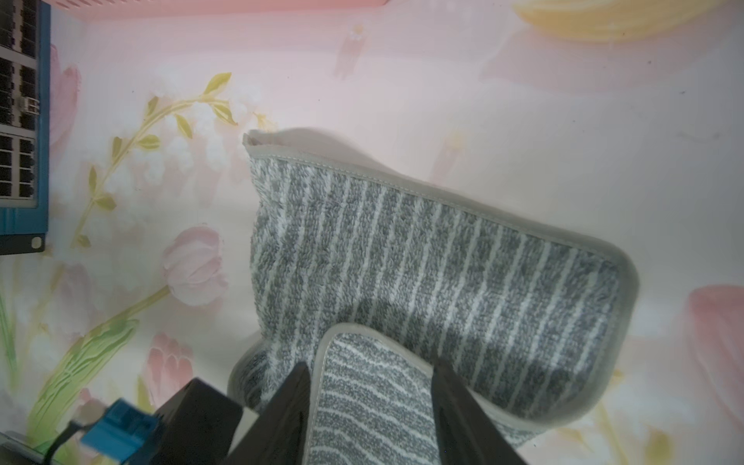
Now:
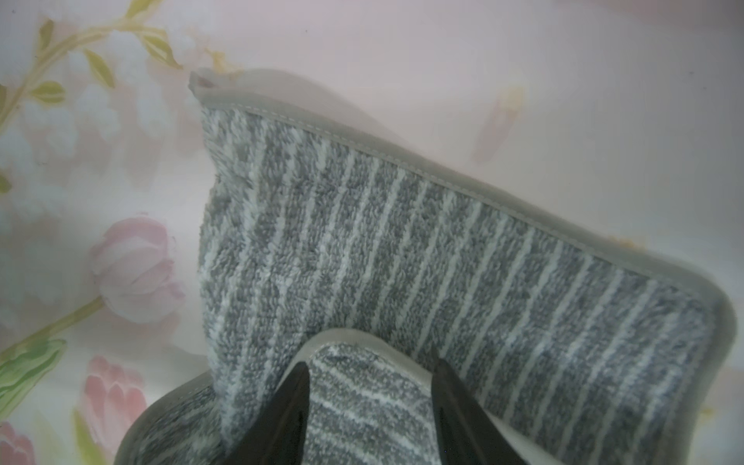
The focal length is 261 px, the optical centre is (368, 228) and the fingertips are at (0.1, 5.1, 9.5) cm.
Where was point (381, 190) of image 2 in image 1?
[371, 202]
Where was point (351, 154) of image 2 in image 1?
[348, 179]
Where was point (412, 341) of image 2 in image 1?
[403, 313]
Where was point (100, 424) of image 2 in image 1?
[156, 388]
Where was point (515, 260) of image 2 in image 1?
[470, 243]
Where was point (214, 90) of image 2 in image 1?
[258, 147]
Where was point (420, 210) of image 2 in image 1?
[399, 213]
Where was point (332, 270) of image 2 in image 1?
[340, 262]
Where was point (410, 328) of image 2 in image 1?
[400, 303]
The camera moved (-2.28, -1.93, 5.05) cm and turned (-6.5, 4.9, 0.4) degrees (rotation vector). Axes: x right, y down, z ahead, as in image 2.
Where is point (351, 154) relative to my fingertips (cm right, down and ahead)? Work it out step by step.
Match in image 1: (348, 179)
Lens distortion: small
Corrected for the turn = (348, 179) rotated by (6.5, -4.9, -0.4) degrees = (324, 147)
Parallax in x = 324 - 351 = -27 px
Pixels from centre = 324 - 368 = -44 px
Depth = (focal length * move right - pixels from centre * move ahead) / parallax = (261 * (-2.28) - (-44) * 5.05) / (-27) = (-595.08 - (-222.2)) / (-27) = -372.88 / (-27) = 13.8 cm
Right of the camera ~ -0.9 cm
Down from the camera ~ -3.7 cm
From the fingertips = (right, down, depth) - fingertips = (-0.9, -3.7, 13.8) - (0.1, 5.1, 9.5) = (-1.0, -8.8, 4.3) cm
Is that point where the fingertips would close? no
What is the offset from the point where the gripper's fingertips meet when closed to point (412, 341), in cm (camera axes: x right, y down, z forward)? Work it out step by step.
Match in image 1: (403, 313)
Lens distortion: small
Corrected for the turn = (403, 313) rotated by (6.5, -4.9, -0.4) degrees = (380, 281)
Parallax in y = 281 - 341 = -60 px
Pixels from centre = 281 - 228 = 53 px
Depth = (focal length * move down - pixels from centre * move ahead) / parallax = (261 * (-1.93) - 53 * 5.05) / (-60) = (-503.73 - 267.65) / (-60) = -771.38 / (-60) = 12.9 cm
Right of the camera ~ 2.2 cm
Down from the camera ~ 5.2 cm
From the fingertips = (right, down, depth) - fingertips = (2.2, 5.2, 12.9) - (0.1, 5.1, 9.5) = (2.1, 0.1, 3.4) cm
Is that point where the fingertips would close? no
